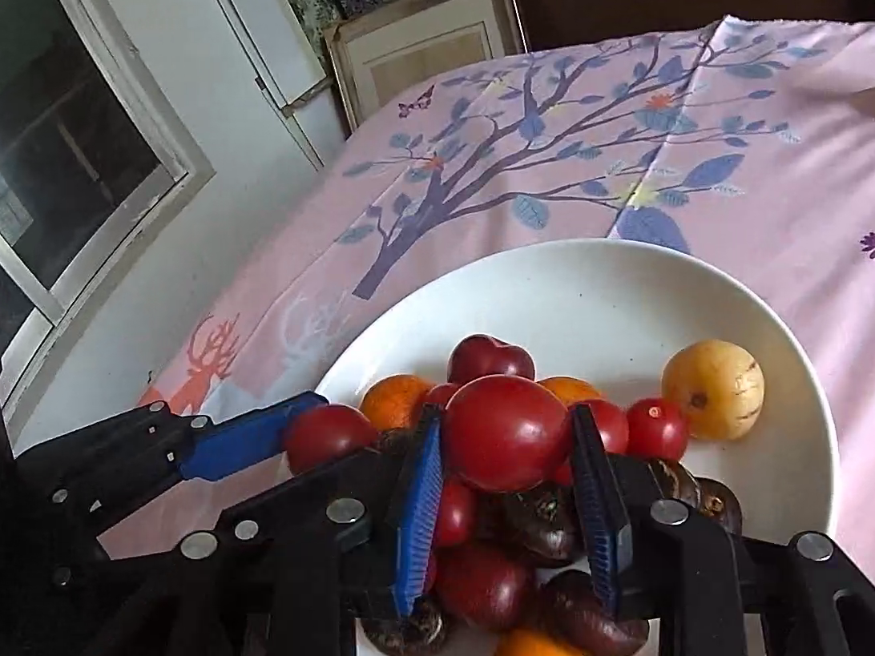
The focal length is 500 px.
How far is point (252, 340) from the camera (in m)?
0.383
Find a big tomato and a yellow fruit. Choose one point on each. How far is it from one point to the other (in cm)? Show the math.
Big tomato: pixel (506, 440), depth ≈ 11.2 cm
Yellow fruit: pixel (714, 389), depth ≈ 17.2 cm
Gap in the image plane ≈ 7.8 cm
Depth gap = 17.2 - 11.2 = 6.0 cm
Distance = √(gap in the image plane² + depth gap²) = √(7.8² + 6.0²) = 9.8 cm
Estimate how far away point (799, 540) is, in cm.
6.8
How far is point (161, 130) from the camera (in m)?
1.080
